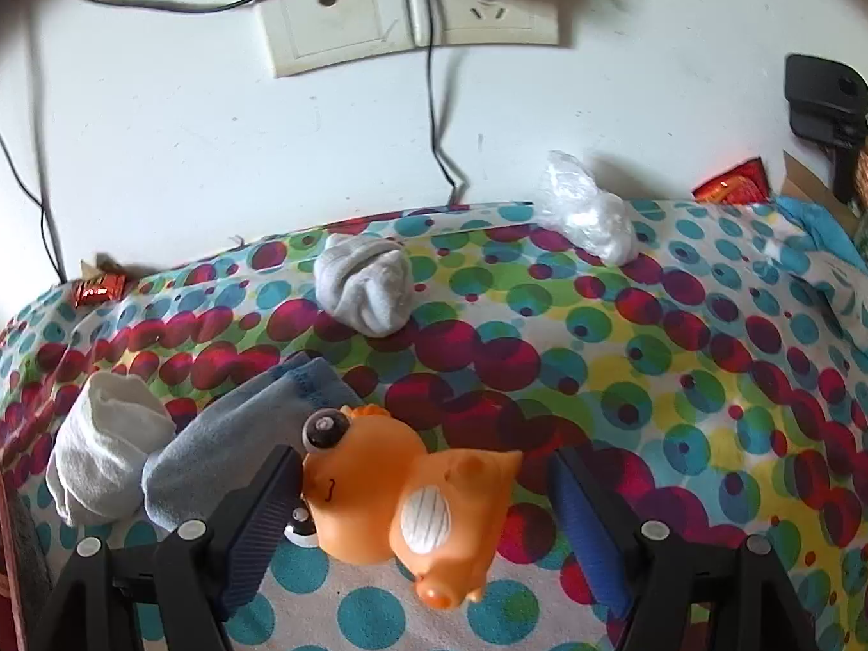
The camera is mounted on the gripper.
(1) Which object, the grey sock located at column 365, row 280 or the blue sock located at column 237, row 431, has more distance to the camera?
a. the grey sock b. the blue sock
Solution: a.
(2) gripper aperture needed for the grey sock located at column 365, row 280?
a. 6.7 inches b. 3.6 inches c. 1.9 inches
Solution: c.
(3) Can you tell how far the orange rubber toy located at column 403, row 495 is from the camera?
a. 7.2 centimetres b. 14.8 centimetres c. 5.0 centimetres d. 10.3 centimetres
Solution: d.
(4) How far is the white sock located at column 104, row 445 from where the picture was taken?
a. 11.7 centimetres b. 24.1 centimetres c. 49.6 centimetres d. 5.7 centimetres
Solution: a.
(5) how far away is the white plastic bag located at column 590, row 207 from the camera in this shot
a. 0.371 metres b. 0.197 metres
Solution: b.
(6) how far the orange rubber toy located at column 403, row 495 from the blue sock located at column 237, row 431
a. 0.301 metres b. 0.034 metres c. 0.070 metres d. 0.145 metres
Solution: c.
